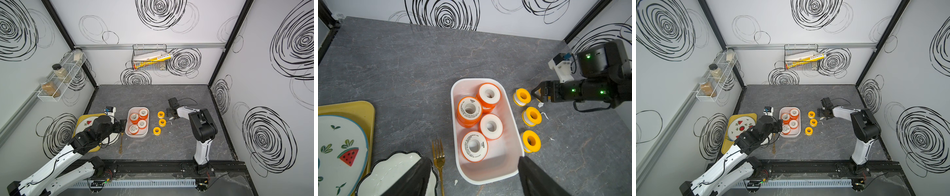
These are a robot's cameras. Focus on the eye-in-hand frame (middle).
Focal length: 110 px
Estimate how far from the lens the scalloped dish near (389,169) is. Roughly is fine.

24 cm

For the scalloped dish near (389,169), what's the left/right correction for the gripper? Roughly is fine.

Left by 18 cm

How far off are the gripper fingertips from the white storage box near (489,167)? Roughly is fine.

23 cm

In the picture from the camera on the wrist, what's the up/down difference between the scalloped dish near (389,169) and the gripper's direction line? Roughly is fine.

Down by 15 cm

